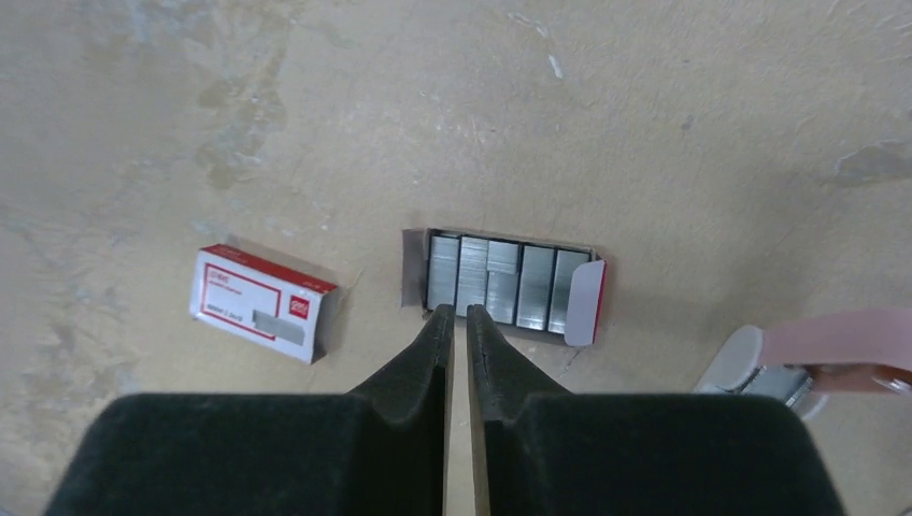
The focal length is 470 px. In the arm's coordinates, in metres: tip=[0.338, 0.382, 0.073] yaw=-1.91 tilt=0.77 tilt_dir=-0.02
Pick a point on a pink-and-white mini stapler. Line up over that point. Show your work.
Pink-and-white mini stapler: at (799, 360)
Where the gripper would land: (493, 283)
Gap right in the picture ≈ 0.101 m
Gap up in the picture ≈ -0.011 m
Picture right, in the arm's axes = (cos(yaw), sin(yaw)) = (cos(-1.91), sin(-1.91)) = (-0.333, -0.943)
Picture up, in the arm's axes = (-sin(yaw), cos(yaw)) = (0.943, -0.333)
Move = gap right × picture right + gap up × picture up = 0.101 × (-0.333, -0.943) + (-0.011) × (0.943, -0.333) = (-0.044, -0.092) m
Goal = tip + move = (0.338, 0.382) + (-0.044, -0.092) = (0.294, 0.290) m
Length of the move = √((-0.044)² + (-0.092)²) = 0.102 m
Lined up to begin with (within 0.02 m)? 0.102 ≥ 0.02, so no
